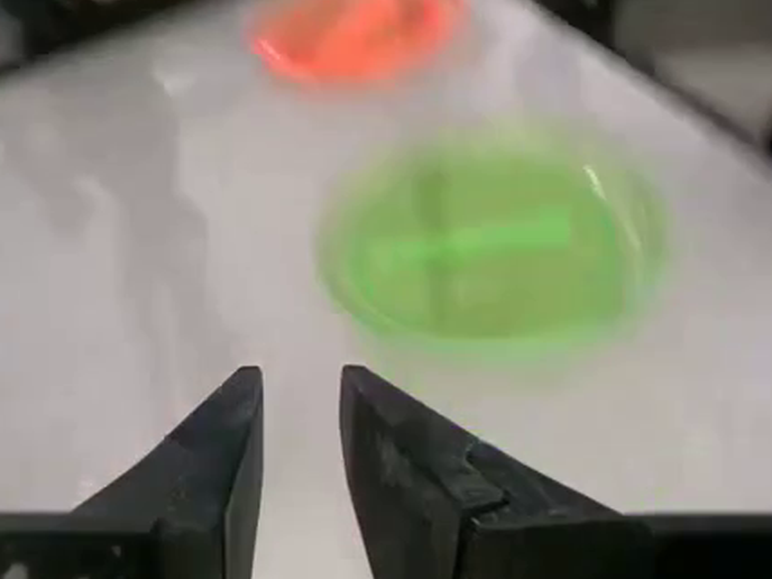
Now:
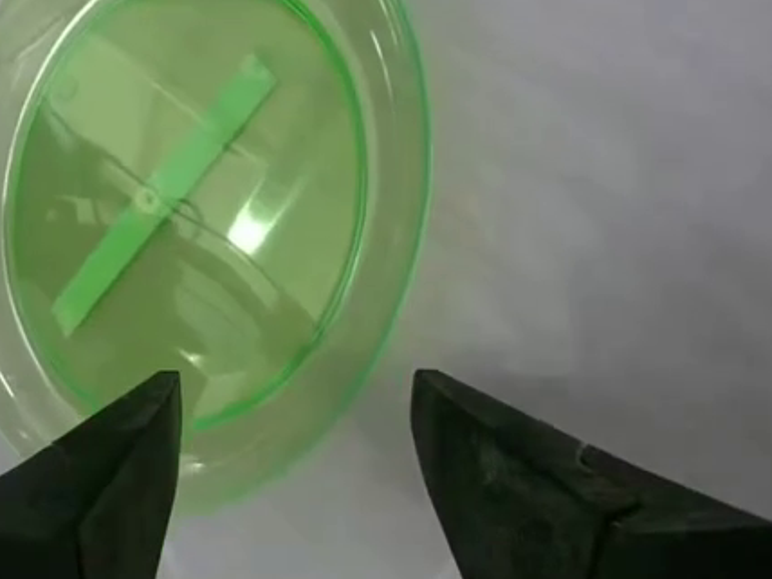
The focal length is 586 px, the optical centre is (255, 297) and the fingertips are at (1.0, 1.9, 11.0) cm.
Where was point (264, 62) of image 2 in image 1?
[570, 221]
